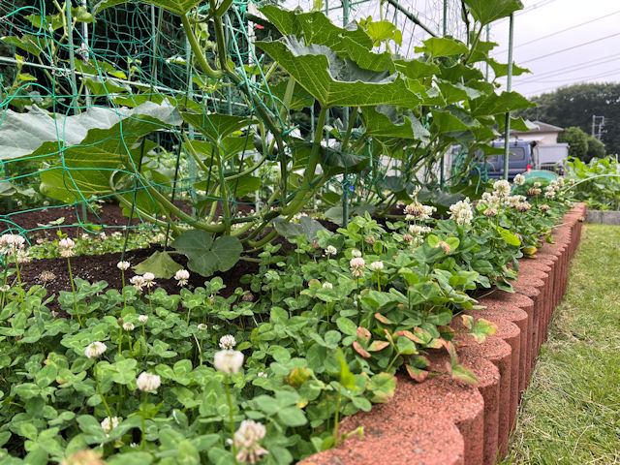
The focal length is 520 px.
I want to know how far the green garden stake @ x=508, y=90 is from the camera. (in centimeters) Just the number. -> 307.2
